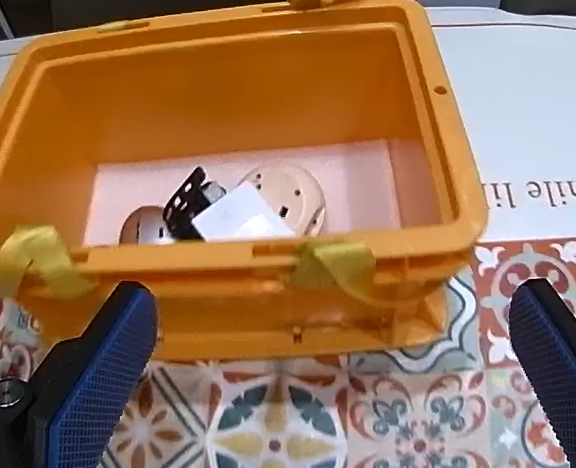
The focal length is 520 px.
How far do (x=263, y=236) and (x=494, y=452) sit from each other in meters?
0.209

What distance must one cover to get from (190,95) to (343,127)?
0.123 m

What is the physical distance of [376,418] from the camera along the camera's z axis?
1.055 ft

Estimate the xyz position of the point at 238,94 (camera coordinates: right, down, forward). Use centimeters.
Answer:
(-3.8, -10.2, 37.1)

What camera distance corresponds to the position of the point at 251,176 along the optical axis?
36.6 cm

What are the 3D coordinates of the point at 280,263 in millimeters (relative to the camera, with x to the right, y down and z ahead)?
(-3, 13, 223)

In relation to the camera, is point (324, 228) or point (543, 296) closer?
point (543, 296)

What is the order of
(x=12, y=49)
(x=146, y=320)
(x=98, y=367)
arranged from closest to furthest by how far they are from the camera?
1. (x=98, y=367)
2. (x=146, y=320)
3. (x=12, y=49)

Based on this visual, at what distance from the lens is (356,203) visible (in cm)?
39.2

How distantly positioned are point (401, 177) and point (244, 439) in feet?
0.699

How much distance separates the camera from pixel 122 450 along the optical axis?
32.5 centimetres

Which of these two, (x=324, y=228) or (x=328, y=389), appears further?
(x=324, y=228)

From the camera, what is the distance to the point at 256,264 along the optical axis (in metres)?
0.225

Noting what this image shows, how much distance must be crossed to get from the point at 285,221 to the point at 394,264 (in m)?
0.119

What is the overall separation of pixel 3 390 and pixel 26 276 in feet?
0.582

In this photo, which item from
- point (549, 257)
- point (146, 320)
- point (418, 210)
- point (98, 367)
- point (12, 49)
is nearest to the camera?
point (98, 367)

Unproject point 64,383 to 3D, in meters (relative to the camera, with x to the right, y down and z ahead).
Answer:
(-0.041, 0.028, 0.086)

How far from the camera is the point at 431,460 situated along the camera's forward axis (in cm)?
30.1

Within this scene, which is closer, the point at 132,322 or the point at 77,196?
the point at 132,322

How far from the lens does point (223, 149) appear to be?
42.3 centimetres

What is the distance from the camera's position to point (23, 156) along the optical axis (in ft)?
1.047

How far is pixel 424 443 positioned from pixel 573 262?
178mm

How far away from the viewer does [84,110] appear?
38.0cm
